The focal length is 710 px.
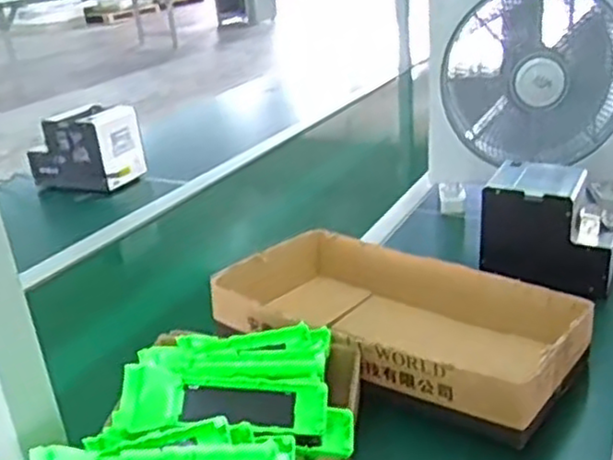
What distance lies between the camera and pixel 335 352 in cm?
74.3

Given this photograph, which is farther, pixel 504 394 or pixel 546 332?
pixel 546 332

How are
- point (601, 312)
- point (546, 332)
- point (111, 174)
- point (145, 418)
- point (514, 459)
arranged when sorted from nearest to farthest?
1. point (145, 418)
2. point (514, 459)
3. point (546, 332)
4. point (601, 312)
5. point (111, 174)

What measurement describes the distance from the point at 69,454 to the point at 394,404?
13.02 inches

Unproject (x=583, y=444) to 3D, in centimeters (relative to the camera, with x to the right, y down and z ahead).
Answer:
(26.8, 20.8, 65.7)

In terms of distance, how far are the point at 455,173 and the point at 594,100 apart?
0.902 feet

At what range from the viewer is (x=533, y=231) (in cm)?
93.7

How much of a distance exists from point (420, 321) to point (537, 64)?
51.5 centimetres

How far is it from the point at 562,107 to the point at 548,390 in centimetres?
67.8

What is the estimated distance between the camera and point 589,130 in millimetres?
1213

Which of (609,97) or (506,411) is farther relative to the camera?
(609,97)

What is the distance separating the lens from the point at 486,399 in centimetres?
65.7

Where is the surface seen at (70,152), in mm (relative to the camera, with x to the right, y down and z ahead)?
(-462, -155, 1481)

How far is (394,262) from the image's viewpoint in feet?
3.158

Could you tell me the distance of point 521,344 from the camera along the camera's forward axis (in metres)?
0.832

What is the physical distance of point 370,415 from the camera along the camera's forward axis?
721mm

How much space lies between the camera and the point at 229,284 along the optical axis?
2.913ft

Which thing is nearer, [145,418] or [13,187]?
[145,418]

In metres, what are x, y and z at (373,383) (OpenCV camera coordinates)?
(0.072, 0.159, 0.737)

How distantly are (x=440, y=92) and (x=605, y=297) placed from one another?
1.570 ft

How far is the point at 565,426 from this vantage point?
2.217 ft

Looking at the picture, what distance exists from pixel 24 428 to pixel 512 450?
425mm

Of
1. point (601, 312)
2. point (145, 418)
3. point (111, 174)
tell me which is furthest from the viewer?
point (111, 174)
